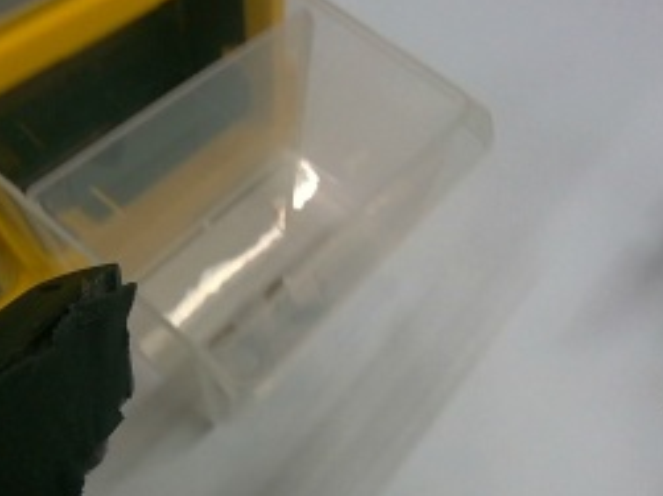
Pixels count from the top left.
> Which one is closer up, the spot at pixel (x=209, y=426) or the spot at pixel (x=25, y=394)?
The spot at pixel (x=25, y=394)
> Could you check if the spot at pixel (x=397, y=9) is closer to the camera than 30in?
Yes
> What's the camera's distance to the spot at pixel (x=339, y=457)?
8.6in
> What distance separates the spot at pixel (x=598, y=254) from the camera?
11.0in
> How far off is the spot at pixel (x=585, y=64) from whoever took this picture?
13.9in
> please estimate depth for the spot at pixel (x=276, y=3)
8.4in
